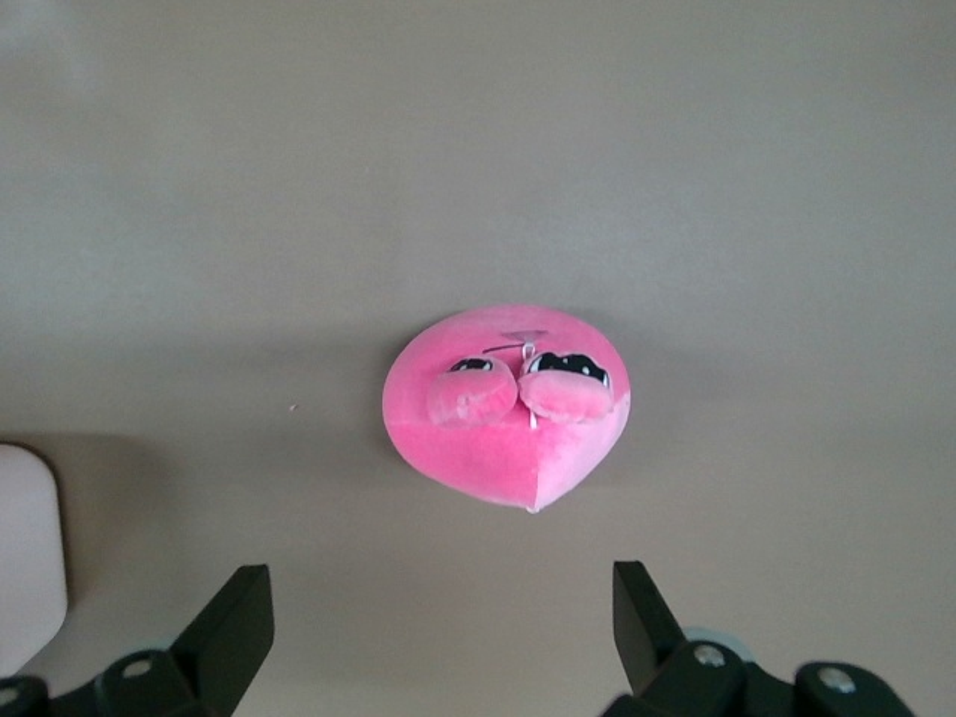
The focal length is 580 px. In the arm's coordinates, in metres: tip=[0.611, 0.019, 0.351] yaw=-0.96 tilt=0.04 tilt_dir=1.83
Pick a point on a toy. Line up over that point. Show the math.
Toy: at (505, 399)
Going straight down, the gripper lands at: (475, 423)
Gap right in the picture ≈ 0.019 m
Gap up in the picture ≈ 0.021 m
Picture right, in the arm's axes = (cos(yaw), sin(yaw)) = (cos(-0.96), sin(-0.96)) = (0.574, -0.819)
Picture up, in the arm's axes = (-sin(yaw), cos(yaw)) = (0.819, 0.574)
Move = gap right × picture right + gap up × picture up = 0.019 × (0.574, -0.819) + 0.021 × (0.819, 0.574) = (0.028, -0.004) m
New position = tip + move = (0.611, 0.019) + (0.028, -0.004) = (0.639, 0.015) m
Length of the move = √(0.028² + (-0.004)²) = 0.028 m
Already lined up (within 0.02 m)? 0.028 ≥ 0.02, so no
